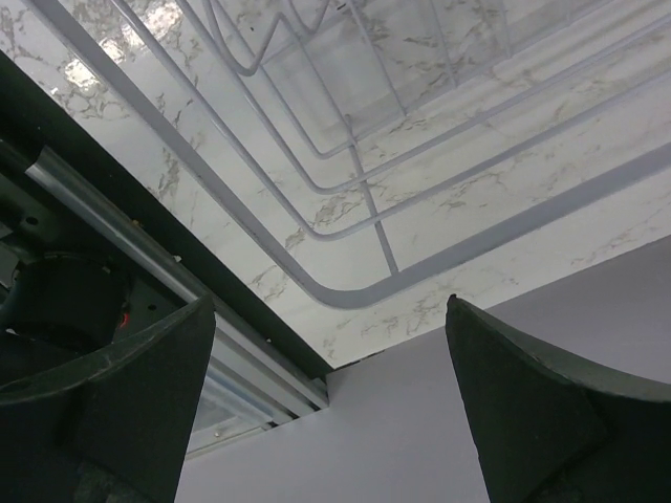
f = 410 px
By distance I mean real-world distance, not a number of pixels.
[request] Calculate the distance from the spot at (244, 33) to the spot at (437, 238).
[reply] 0.199 m.
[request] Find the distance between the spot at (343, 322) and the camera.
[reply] 0.378 m.
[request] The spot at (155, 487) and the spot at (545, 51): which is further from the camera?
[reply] The spot at (545, 51).
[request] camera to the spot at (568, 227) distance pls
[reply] 0.336 m.
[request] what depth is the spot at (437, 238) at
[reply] 0.321 m.
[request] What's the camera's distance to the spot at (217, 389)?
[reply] 0.419 m.
